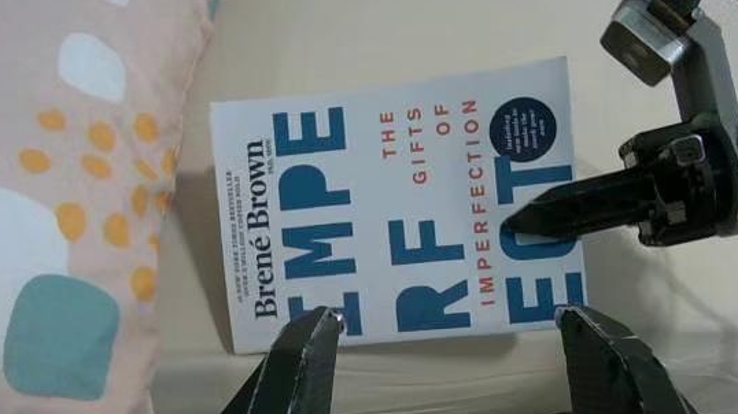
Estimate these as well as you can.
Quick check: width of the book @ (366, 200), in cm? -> Roughly 16.3 cm
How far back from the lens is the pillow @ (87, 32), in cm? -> Roughly 28.3 cm
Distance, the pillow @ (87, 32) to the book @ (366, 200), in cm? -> Roughly 16.4 cm
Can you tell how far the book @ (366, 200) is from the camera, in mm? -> Roughly 290 mm
